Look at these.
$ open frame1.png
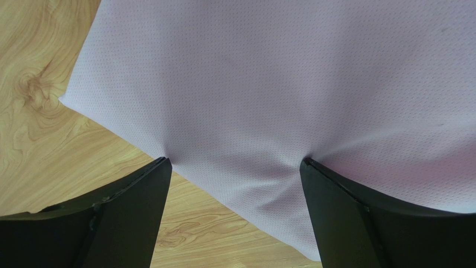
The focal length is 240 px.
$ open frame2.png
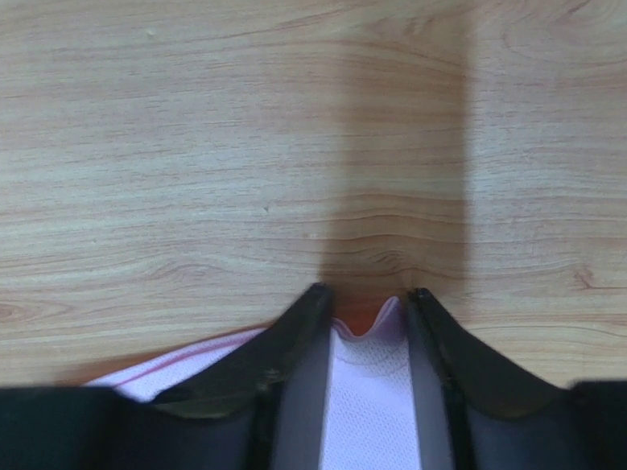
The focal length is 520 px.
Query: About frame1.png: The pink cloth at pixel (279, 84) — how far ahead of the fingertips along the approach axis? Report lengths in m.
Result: 0.022 m
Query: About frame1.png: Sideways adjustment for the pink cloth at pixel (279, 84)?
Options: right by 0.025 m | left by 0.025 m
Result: right by 0.025 m
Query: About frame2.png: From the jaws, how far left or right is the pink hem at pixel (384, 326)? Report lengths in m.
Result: Right by 0.005 m
